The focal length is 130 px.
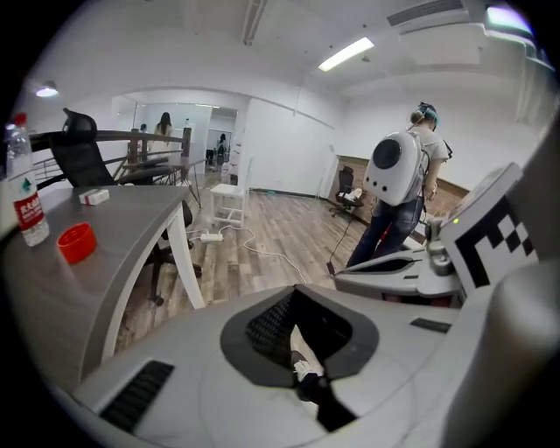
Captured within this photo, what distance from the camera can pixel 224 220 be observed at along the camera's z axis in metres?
1.493

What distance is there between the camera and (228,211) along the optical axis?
179.5 cm

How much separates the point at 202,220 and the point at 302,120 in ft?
9.930

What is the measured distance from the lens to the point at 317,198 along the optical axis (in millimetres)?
3890

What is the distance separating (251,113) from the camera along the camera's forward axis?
227.4cm

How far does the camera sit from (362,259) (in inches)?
42.08

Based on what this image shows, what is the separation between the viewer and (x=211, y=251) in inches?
42.84

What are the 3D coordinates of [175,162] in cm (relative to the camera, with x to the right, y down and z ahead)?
(-97.1, -49.4, 85.0)

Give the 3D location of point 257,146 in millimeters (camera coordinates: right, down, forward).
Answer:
(-750, -1668, 2687)

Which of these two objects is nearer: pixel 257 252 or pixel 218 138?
pixel 257 252

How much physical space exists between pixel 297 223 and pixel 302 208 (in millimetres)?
797

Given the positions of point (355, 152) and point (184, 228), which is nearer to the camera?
point (184, 228)

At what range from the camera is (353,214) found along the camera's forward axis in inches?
118.87

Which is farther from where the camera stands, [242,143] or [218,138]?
[218,138]

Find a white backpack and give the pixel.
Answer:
[398,171]

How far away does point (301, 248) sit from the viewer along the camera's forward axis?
1.501 meters

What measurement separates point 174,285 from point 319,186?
3.804 m

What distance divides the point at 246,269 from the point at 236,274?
0.314 ft
